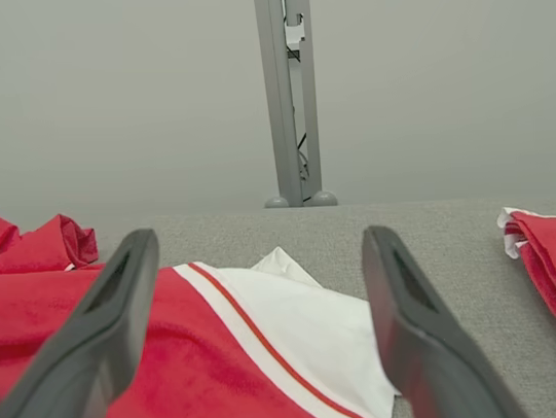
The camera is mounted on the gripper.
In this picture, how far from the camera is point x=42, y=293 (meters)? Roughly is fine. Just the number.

0.27

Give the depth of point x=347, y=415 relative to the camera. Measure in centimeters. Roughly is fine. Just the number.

23

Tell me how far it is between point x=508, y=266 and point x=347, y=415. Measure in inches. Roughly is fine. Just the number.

7

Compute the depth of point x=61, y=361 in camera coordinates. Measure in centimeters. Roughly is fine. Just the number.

7

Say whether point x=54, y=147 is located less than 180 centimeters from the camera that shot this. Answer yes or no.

yes

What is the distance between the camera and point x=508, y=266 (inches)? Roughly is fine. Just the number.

14

